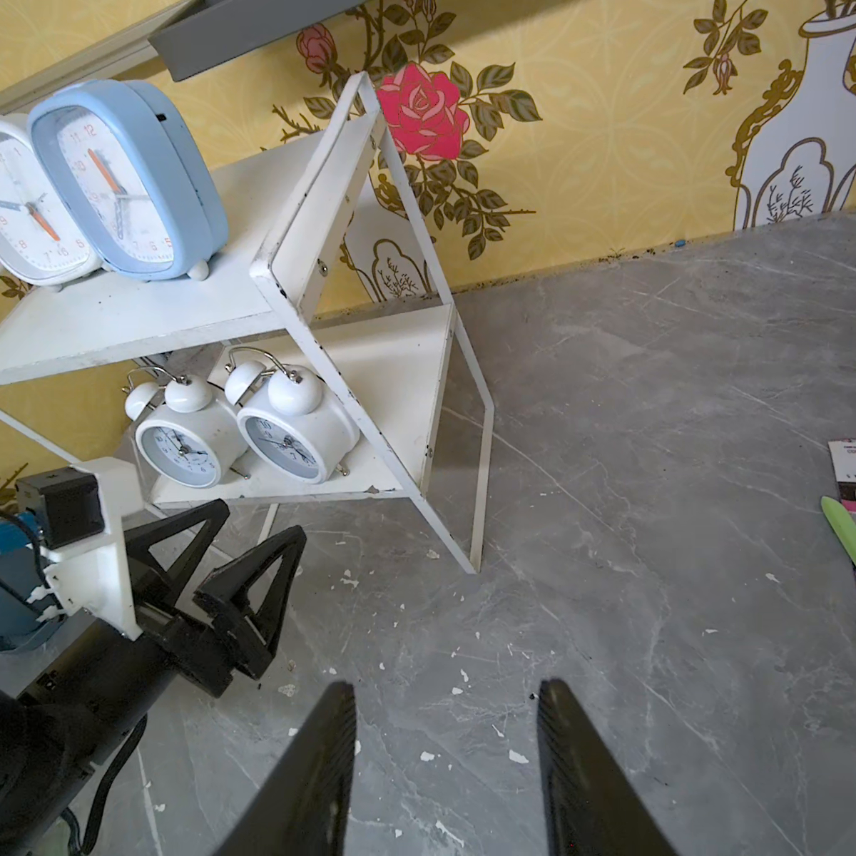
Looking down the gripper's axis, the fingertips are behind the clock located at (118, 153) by 22.7 centimetres.
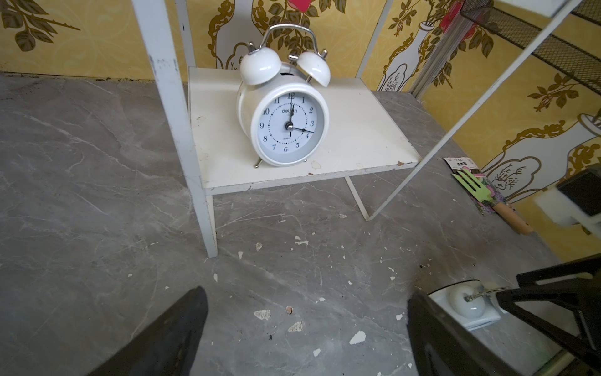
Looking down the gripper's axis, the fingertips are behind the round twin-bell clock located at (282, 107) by 12.7 centimetres.
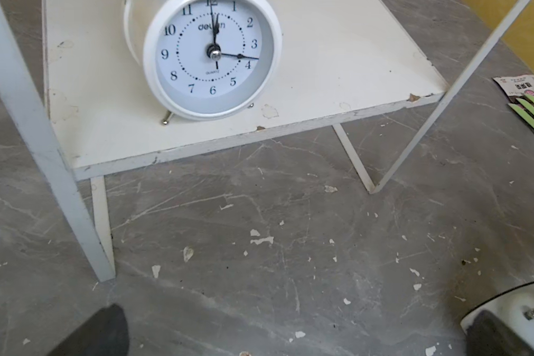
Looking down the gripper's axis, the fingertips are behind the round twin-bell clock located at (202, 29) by 12.2 centimetres.
